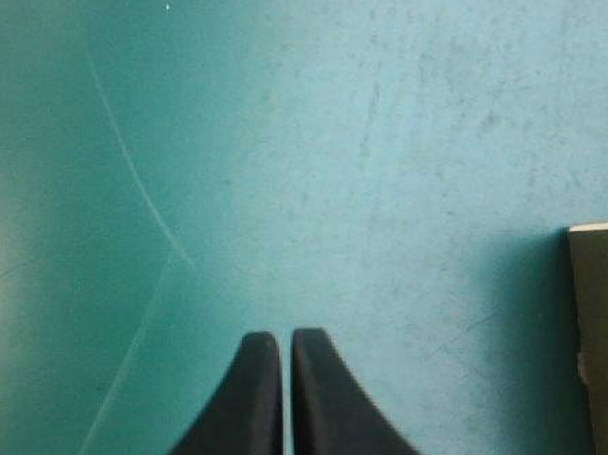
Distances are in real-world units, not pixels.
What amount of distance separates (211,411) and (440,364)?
229 mm

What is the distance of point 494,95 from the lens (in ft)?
1.037

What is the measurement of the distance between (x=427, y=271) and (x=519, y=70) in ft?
0.342

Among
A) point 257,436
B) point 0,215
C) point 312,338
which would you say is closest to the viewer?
point 257,436

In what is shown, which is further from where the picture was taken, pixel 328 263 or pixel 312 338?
pixel 328 263

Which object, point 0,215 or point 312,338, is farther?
point 0,215

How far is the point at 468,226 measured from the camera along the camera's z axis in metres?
0.309

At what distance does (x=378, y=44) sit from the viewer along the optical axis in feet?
1.008

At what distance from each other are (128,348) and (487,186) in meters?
0.173

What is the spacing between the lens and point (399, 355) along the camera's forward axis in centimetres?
30.0

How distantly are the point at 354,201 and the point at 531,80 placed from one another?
0.338 ft

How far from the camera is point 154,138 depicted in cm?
28.6

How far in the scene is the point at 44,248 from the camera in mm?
275

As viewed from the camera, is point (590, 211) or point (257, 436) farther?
point (590, 211)

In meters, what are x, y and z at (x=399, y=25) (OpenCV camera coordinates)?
(0.044, -0.092, 0.310)

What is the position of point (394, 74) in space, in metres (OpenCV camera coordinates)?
(0.041, -0.069, 0.308)

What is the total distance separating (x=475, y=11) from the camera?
31.7cm

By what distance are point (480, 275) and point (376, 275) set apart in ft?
0.158

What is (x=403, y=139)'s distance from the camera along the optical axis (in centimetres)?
30.6

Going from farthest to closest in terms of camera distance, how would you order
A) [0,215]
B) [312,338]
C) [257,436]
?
[0,215] → [312,338] → [257,436]

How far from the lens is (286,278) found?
292 millimetres

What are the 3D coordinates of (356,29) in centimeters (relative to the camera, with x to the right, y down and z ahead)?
(2.4, -9.0, 30.6)

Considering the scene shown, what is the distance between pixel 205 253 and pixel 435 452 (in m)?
0.130
